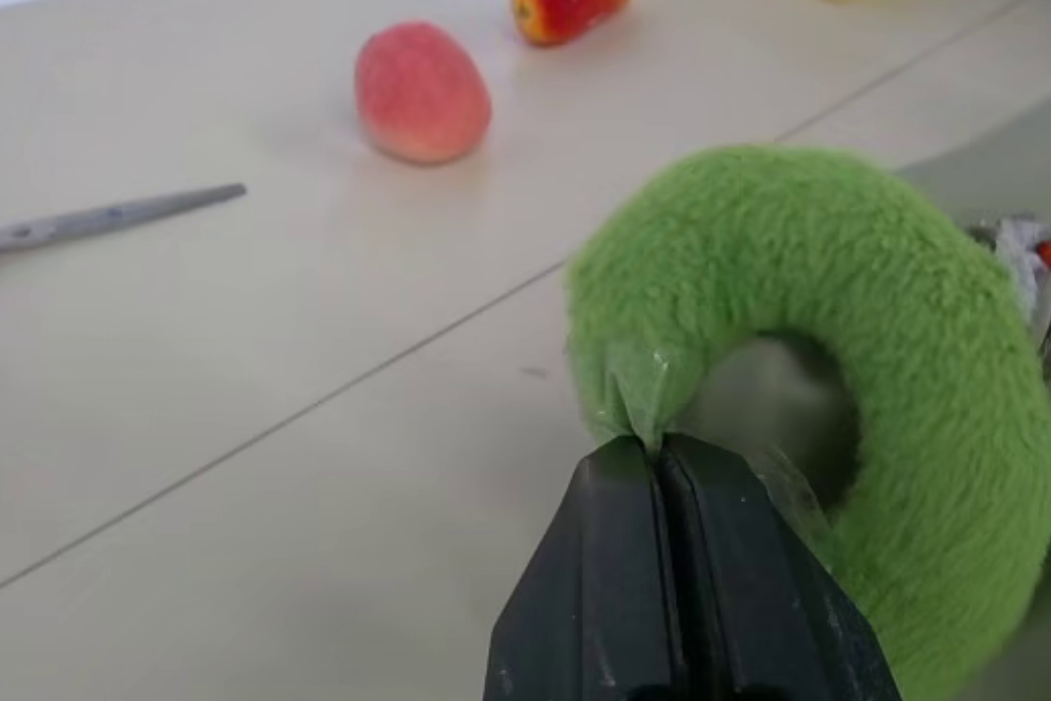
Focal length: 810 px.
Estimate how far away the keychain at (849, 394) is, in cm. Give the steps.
Physical size ≈ 6.5 cm
Edge pixels: (625, 204), (1045, 560)
Apparent size = √((1045 - 625)² + (560 - 204)²) = 551 px
Distance = focal length · physical size / apparent size = 810 · 6.5 / 551 = 9.6 cm
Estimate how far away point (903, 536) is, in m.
0.093
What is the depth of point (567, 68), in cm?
46.2
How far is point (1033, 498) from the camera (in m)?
0.089
